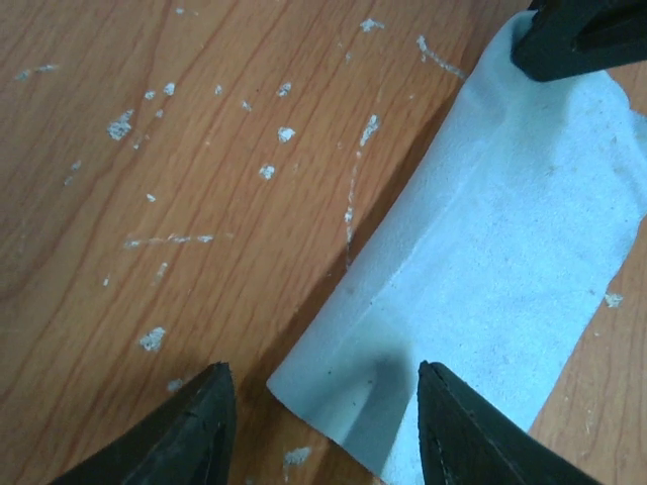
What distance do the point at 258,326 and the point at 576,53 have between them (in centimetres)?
11.6

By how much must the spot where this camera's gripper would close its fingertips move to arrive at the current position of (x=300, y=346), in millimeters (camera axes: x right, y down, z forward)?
(-6, -9, 6)

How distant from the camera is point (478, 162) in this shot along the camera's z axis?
0.382 feet

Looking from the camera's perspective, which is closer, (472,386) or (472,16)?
(472,386)

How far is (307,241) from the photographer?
0.107 metres

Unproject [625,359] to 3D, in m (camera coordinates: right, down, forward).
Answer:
(0.092, 0.035, 0.118)

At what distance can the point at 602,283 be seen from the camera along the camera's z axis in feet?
0.392

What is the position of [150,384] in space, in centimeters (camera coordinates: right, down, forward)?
(-4.1, 3.4, 9.5)

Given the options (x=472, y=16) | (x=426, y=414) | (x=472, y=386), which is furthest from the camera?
(x=472, y=16)

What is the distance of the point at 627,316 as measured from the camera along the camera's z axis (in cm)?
12.0

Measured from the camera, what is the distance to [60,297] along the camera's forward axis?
0.311 ft

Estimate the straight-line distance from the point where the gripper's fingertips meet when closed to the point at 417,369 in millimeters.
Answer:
27

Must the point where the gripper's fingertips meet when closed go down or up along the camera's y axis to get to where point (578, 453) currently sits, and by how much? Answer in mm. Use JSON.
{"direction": "down", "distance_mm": 25}

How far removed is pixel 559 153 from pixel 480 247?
41 mm

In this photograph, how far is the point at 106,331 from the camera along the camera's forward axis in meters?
0.095

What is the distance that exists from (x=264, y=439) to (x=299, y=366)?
0.020 meters

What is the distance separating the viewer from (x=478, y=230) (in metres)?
0.115

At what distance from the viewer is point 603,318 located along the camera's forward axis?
11.9cm

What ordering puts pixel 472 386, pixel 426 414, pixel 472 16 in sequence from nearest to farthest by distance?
pixel 426 414 < pixel 472 386 < pixel 472 16

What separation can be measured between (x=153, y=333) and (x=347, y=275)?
5.1 centimetres

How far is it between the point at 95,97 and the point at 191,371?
0.076 meters

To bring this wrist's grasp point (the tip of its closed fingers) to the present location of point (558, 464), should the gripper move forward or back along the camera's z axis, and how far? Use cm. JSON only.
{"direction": "back", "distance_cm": 4.3}

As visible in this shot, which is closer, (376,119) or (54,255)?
(54,255)

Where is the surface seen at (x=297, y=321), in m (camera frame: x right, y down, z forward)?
(-0.006, 0.020, 0.104)

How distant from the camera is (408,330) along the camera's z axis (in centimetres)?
10.7

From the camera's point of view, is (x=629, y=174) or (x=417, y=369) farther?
(x=629, y=174)

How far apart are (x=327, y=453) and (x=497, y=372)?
0.052 metres
